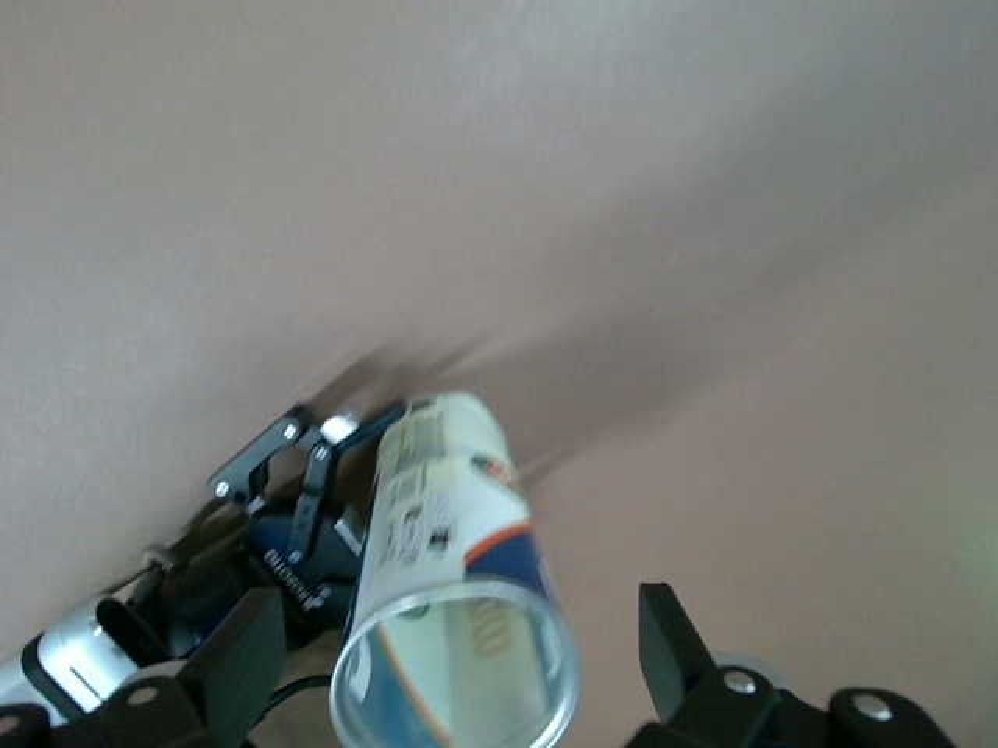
### Please find the distance between the can and the gripper's fingertips. Answer in mm. No need to be exact. Answer in a sentence.
The Euclidean distance from the gripper fingertips to the can is 66 millimetres.

